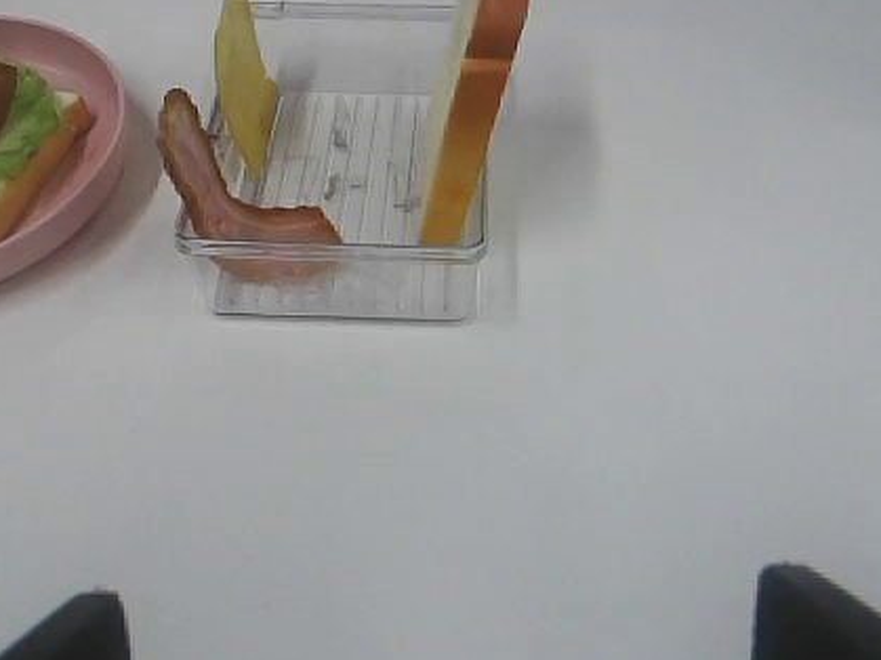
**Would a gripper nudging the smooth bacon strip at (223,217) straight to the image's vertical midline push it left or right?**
right

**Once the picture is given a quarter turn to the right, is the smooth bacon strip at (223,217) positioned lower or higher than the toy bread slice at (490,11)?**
higher

